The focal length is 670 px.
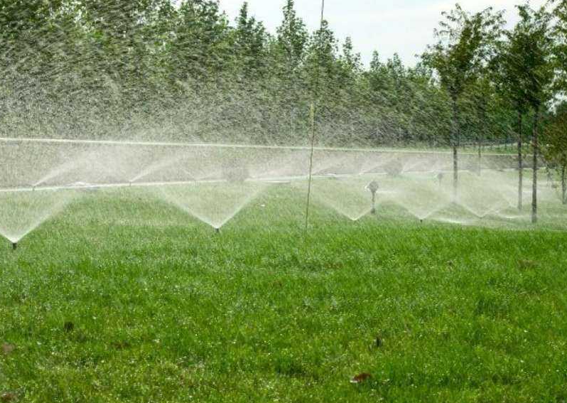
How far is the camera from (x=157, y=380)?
12.4ft

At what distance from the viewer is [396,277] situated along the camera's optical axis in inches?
240

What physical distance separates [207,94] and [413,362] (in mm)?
27068

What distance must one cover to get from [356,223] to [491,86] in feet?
31.7

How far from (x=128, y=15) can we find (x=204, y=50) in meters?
5.41

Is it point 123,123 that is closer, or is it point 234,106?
point 123,123

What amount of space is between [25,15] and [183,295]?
16.5 m

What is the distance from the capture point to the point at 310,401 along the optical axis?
11.7 ft

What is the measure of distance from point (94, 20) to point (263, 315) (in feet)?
68.4

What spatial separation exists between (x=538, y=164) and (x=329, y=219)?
22.8 metres

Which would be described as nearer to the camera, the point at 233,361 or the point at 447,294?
the point at 233,361

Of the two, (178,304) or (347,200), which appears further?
(347,200)

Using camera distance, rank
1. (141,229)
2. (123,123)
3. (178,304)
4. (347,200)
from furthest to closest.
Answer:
(123,123) → (347,200) → (141,229) → (178,304)

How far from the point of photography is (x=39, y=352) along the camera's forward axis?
13.6 feet

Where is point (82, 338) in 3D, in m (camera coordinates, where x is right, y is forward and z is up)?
(-1.33, 4.41, -0.90)

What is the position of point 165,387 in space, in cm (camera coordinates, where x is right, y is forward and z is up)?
(-65, 370, -103)

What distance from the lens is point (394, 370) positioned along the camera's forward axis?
12.9 feet

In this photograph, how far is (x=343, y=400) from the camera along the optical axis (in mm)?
3566

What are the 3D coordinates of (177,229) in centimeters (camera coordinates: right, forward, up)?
(-144, 906, -38)

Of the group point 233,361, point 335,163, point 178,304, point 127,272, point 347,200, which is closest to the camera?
point 233,361

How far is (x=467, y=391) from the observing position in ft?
12.0

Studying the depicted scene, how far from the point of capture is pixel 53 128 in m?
22.2

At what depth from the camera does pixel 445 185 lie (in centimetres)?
2560
